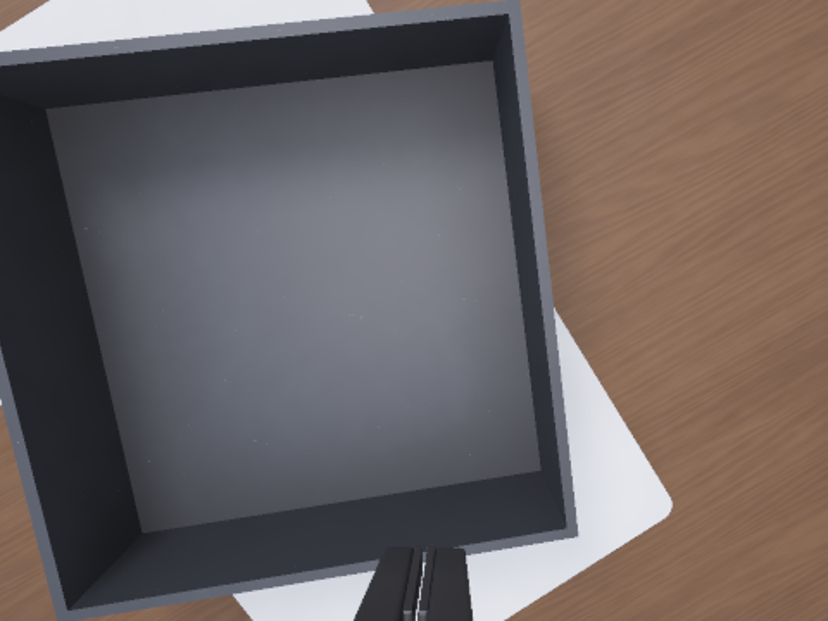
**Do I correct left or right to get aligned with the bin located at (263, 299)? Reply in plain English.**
To reach the bin, the hand has to go left.

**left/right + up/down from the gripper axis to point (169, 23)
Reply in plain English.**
Before approaching point (169, 23), the arm must first move 150mm left and 181mm up.

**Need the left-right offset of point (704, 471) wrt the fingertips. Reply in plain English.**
The TCP must translate sideways to align with point (704, 471), by 158mm right.

